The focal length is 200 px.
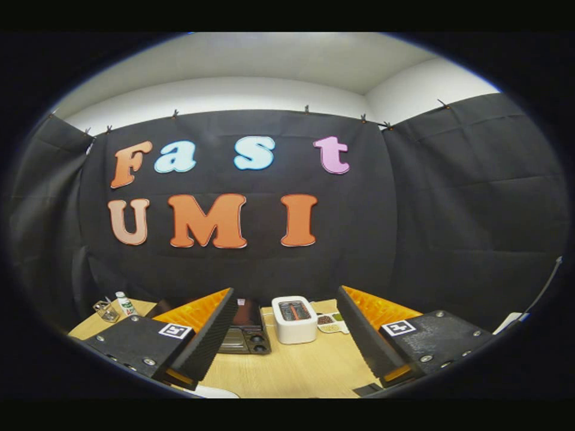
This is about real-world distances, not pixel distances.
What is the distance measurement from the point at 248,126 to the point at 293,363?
116.6 centimetres

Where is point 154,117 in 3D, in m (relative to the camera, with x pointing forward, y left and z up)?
(1.195, 1.162, 1.012)

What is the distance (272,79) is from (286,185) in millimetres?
1486

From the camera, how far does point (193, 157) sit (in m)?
0.856

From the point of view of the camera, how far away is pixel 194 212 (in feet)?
2.780

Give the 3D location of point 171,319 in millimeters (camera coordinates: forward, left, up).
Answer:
(85, 70, -70)

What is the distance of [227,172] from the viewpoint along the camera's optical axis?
0.884m

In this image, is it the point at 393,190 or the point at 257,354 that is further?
the point at 393,190

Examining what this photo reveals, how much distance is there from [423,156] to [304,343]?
1194 millimetres

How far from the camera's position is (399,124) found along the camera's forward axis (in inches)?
39.32

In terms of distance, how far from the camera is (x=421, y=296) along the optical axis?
2.685ft

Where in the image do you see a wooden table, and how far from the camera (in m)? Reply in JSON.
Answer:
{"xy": [288, 366], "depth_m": 0.397}

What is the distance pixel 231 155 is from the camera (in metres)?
0.891

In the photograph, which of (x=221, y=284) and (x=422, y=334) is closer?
(x=422, y=334)

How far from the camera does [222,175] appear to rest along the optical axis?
2.884 feet

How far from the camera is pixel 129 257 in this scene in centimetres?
77.6

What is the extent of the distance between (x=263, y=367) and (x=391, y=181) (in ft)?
3.954
